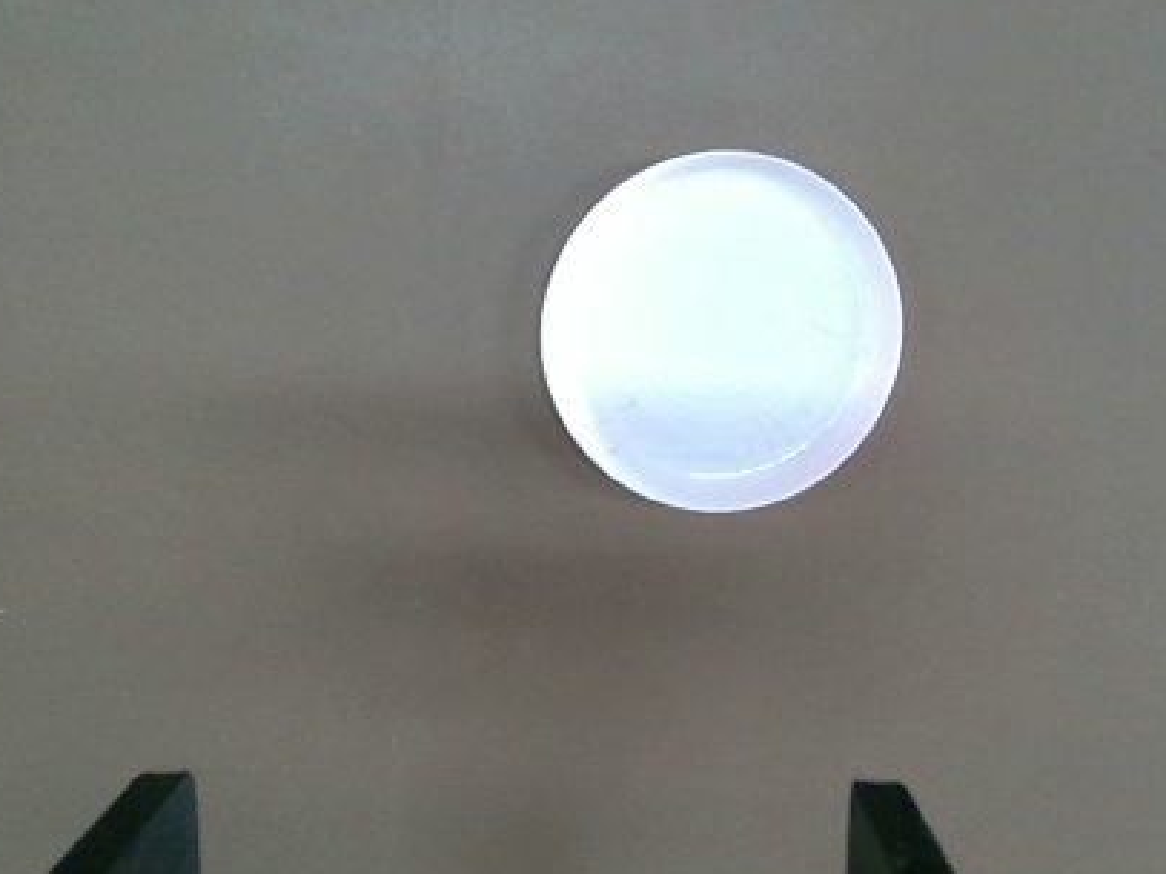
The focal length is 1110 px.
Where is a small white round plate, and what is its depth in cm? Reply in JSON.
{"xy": [723, 328], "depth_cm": 57.9}
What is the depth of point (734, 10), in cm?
55.0
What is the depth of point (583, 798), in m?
0.63
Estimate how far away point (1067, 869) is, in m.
0.66
